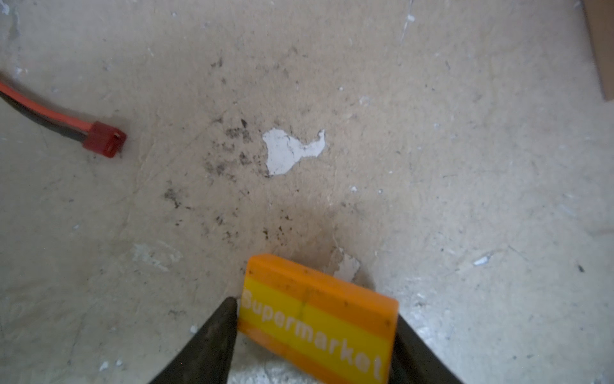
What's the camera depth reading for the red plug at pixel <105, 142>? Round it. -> 10 centimeters or so.
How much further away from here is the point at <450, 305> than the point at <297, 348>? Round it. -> Roughly 2 centimeters farther from the camera.
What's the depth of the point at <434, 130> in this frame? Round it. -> Depth: 10 centimeters.
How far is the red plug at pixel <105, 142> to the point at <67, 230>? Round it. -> approx 5 centimeters
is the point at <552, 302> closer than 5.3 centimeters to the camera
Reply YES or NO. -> NO
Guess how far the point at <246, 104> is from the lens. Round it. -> About 11 centimeters.
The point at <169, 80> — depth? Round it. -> Close to 11 centimeters.
